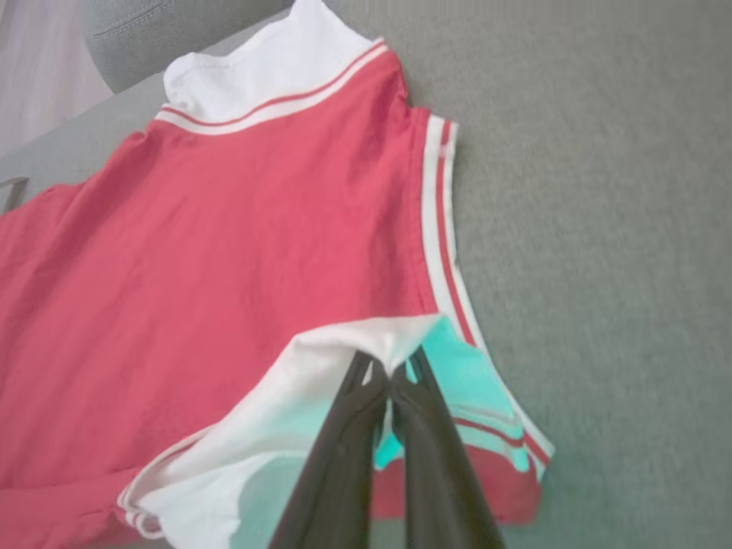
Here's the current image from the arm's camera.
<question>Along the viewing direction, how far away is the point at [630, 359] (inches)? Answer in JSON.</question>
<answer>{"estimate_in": 5.8}</answer>
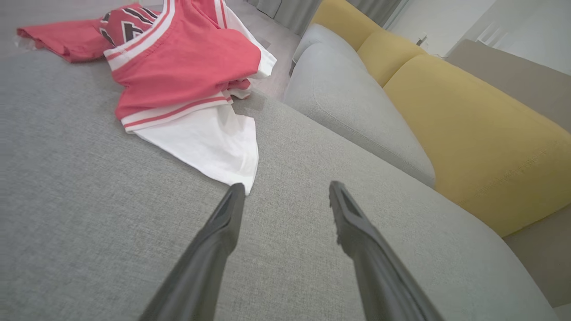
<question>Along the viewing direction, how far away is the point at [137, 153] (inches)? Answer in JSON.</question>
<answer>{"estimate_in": 7.5}</answer>
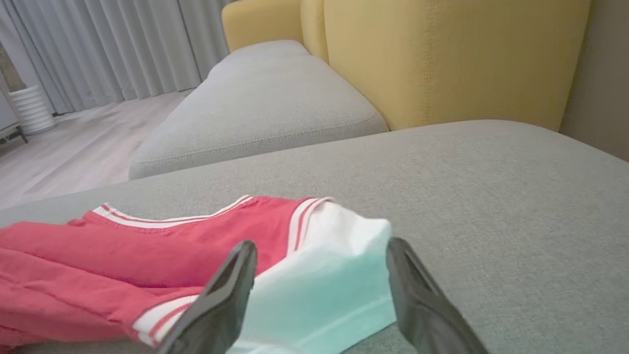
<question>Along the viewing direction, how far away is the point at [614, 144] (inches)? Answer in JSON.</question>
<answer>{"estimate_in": 21.6}</answer>
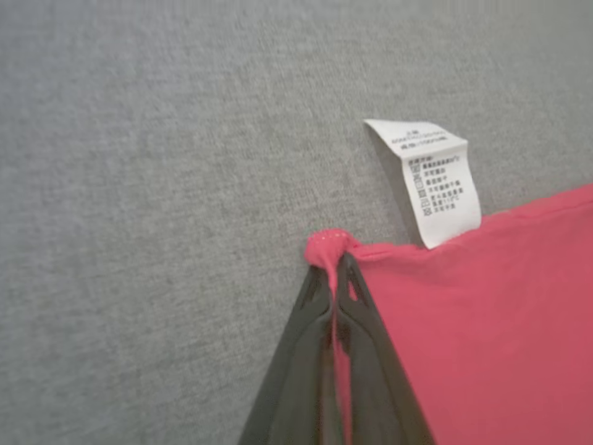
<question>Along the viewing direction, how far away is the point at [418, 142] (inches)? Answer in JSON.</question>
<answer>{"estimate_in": 4.3}</answer>
